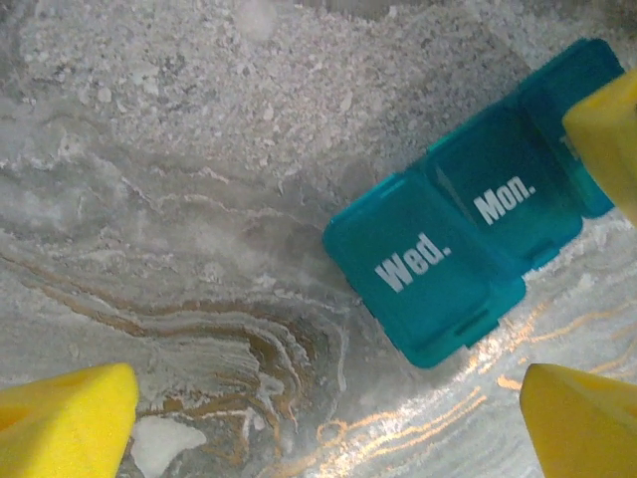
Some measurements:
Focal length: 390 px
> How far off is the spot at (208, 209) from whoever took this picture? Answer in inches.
4.4
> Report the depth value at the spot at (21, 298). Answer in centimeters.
11.0
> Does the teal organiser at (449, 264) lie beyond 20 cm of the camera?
No.
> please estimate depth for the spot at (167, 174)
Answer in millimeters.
111
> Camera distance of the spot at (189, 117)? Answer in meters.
0.111
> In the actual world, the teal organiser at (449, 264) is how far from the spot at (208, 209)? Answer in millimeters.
68
